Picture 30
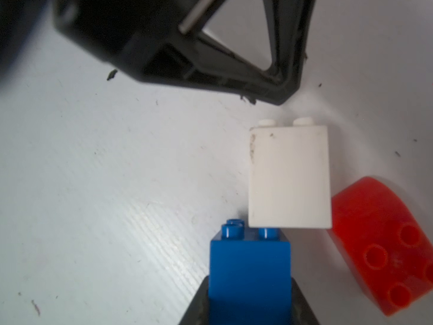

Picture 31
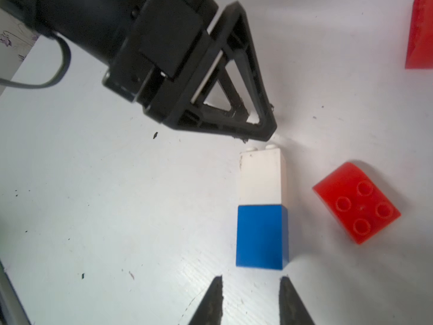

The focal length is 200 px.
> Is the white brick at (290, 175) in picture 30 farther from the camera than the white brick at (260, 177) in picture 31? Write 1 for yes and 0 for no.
0
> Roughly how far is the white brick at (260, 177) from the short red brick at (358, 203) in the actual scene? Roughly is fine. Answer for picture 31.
Around 3 inches
